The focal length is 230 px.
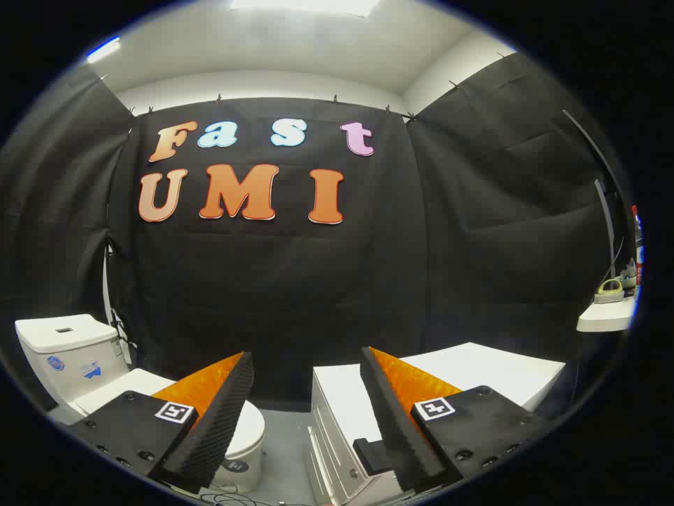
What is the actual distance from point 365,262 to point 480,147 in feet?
2.973

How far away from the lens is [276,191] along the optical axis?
1.057 metres

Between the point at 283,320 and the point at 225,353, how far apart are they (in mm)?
381

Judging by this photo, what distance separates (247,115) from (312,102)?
1.367 ft

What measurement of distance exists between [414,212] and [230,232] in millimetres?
944

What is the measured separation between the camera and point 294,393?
1.014 meters

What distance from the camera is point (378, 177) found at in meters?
1.157

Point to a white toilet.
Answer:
(246, 436)

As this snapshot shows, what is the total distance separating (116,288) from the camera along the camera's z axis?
3.042ft

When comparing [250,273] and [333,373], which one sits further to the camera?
[250,273]

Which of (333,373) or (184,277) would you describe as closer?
(333,373)

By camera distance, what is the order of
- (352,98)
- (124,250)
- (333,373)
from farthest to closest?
(352,98) > (124,250) > (333,373)

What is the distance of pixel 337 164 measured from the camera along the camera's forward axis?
112.9 centimetres

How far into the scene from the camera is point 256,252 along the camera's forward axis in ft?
3.334

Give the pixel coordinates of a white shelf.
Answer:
(606, 316)

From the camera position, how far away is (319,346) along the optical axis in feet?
3.421

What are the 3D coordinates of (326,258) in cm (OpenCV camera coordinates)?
(-5.0, 2.8, 106.9)

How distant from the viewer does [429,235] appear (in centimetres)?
116.9

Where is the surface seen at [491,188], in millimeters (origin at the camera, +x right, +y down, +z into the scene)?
(717, -339, 839)
